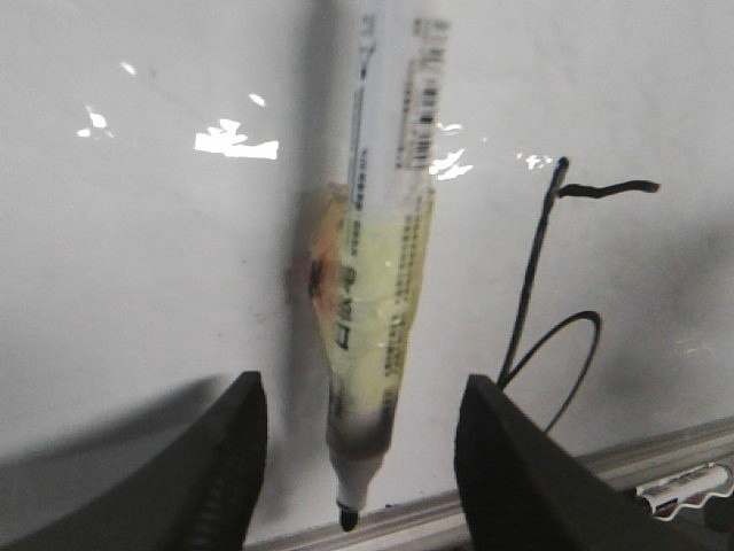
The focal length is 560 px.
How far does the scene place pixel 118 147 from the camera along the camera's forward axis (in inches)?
4.03

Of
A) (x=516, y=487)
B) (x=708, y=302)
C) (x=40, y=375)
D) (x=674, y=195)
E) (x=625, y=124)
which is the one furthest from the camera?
(x=708, y=302)

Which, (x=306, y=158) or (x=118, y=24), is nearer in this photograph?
(x=118, y=24)

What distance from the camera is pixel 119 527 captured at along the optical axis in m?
0.064

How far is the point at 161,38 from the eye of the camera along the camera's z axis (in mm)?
99

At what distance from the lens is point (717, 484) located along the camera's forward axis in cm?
24.3

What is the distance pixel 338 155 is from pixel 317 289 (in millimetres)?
29

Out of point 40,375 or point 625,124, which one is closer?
point 40,375

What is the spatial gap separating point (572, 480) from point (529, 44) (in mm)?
101

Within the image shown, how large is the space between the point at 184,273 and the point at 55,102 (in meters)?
0.039

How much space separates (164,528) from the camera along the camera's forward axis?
6.4cm

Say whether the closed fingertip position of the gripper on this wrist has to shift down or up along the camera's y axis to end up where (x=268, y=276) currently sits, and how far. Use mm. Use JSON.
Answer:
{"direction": "up", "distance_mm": 28}

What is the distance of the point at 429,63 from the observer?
0.320ft

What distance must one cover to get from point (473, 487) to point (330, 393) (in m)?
0.037

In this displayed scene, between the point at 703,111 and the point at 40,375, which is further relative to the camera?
the point at 703,111

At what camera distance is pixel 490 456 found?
0.315 ft

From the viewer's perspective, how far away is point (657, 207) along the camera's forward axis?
7.29 inches

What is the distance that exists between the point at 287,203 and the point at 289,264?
14mm

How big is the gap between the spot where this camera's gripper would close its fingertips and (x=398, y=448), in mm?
56

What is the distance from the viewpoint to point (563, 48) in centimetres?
14.3

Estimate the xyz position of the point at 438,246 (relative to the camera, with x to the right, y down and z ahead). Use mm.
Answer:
(18, -2, 146)

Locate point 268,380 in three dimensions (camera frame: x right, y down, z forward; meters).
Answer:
(-0.024, 0.031, 0.135)

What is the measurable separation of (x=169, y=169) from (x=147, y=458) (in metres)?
0.065

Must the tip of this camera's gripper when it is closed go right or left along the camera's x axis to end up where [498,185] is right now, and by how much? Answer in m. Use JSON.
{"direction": "right", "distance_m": 0.035}

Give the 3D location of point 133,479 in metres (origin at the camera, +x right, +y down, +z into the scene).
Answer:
(-0.031, 0.030, 0.076)

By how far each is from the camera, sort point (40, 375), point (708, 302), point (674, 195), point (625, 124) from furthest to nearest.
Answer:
point (708, 302) → point (674, 195) → point (625, 124) → point (40, 375)

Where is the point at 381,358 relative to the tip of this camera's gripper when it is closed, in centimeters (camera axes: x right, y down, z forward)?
(0.3, -1.1, 0.1)
